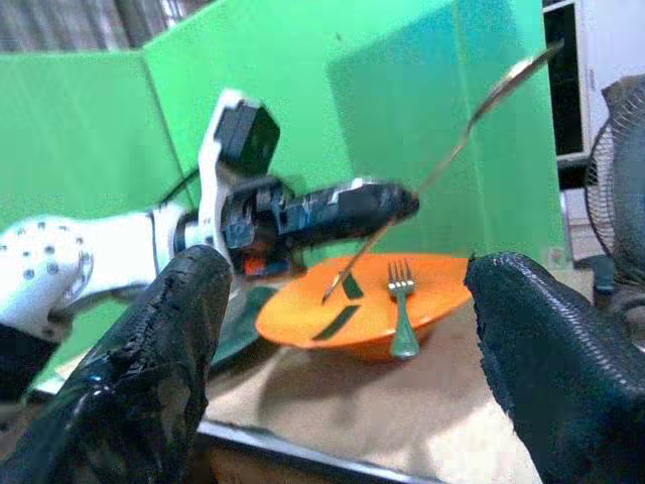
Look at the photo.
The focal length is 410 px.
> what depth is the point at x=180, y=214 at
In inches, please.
The camera is 10.5 in from the point at x=180, y=214.
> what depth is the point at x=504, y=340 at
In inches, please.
The camera is 3.3 in from the point at x=504, y=340.
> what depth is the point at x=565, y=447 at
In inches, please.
The camera is 2.6 in from the point at x=565, y=447.
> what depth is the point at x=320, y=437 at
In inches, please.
The camera is 13.1 in from the point at x=320, y=437.
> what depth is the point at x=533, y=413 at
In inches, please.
The camera is 2.9 in from the point at x=533, y=413.
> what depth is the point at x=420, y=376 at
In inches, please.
The camera is 14.5 in from the point at x=420, y=376.
